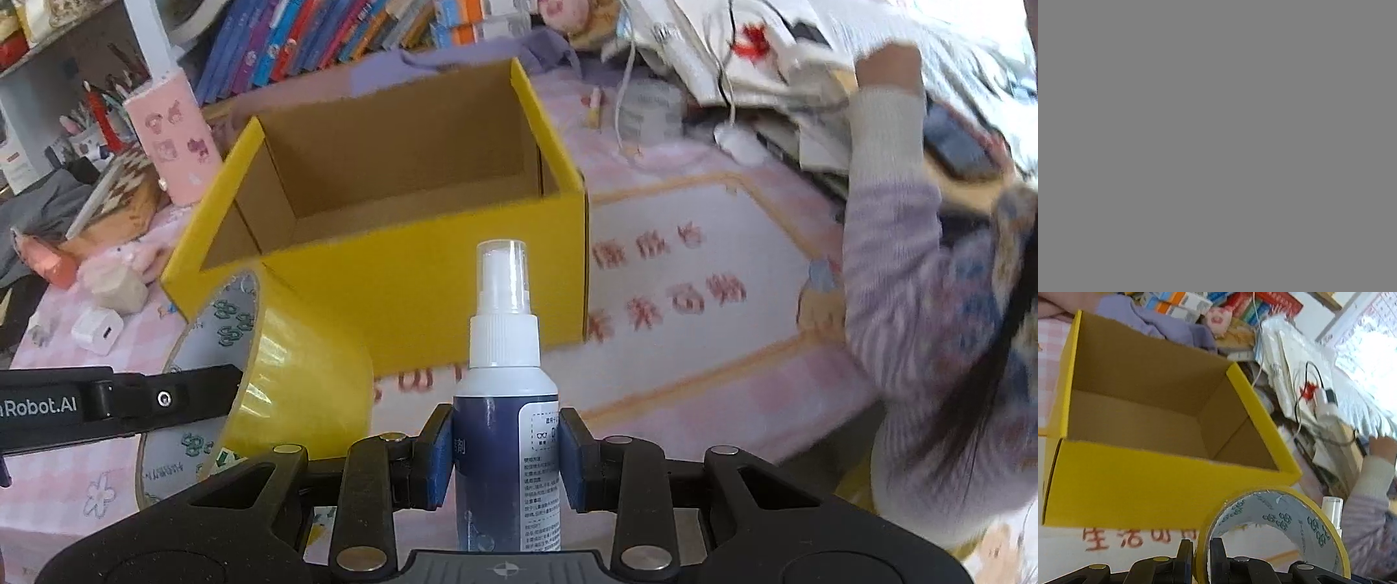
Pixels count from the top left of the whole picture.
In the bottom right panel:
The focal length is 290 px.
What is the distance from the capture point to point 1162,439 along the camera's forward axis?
0.398m

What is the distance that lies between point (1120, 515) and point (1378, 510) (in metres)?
0.369

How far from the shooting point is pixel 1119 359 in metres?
0.351

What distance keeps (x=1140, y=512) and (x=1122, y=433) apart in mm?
142

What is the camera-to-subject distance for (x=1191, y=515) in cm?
28.7

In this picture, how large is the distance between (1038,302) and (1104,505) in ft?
1.390

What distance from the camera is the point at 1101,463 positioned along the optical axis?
18.3cm

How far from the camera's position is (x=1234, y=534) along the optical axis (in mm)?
347

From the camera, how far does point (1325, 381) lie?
773 mm

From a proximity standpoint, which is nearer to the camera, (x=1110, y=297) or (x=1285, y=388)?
(x=1110, y=297)

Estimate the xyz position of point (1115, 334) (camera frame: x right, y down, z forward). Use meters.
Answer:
(-0.120, -0.128, 0.324)

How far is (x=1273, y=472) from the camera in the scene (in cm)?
27.0

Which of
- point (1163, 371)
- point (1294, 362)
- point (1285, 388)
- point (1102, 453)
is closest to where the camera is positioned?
point (1102, 453)

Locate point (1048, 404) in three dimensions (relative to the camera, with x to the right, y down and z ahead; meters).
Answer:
(-0.206, -0.047, 0.318)

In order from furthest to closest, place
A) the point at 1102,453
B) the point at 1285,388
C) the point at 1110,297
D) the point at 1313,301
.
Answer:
1. the point at 1313,301
2. the point at 1285,388
3. the point at 1110,297
4. the point at 1102,453

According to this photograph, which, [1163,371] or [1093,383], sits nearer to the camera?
[1093,383]

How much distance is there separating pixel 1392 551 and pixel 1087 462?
0.415m

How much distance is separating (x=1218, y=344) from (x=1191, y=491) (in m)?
0.536

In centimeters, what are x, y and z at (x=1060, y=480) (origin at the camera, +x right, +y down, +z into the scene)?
(-11.0, 2.7, 18.3)

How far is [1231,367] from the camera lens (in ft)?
1.396

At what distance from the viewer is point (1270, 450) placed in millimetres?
333

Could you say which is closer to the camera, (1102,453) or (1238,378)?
(1102,453)

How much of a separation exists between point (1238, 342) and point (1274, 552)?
53.6 centimetres
